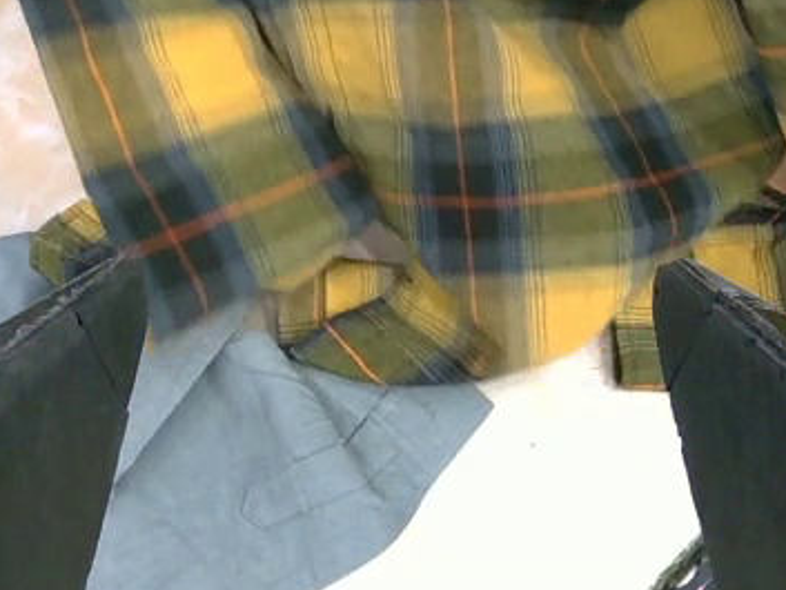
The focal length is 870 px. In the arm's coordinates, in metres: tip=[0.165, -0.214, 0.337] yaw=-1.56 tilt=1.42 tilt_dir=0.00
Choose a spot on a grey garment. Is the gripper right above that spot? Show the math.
Grey garment: pixel (274, 475)
Spot straight below the gripper: (368, 547)
Gap right in the picture: about -0.047 m
Gap up in the picture: about 0.033 m
Picture right, in the arm's axes = (cos(yaw), sin(yaw)) = (cos(-1.56), sin(-1.56)) = (0.011, -1.000)
Picture up, in the arm's axes = (-sin(yaw), cos(yaw)) = (1.000, 0.011)
Move = gap right * picture right + gap up * picture up = -0.047 * (0.011, -1.000) + 0.033 * (1.000, 0.011) = (0.032, 0.047) m
New position = tip + move = (0.165, -0.214) + (0.032, 0.047) = (0.197, -0.167) m
Distance to move = sqrt(0.032^2 + 0.047^2) = 0.057 m
Lined up (within 0.02 m)? 0.057 >= 0.02, so no
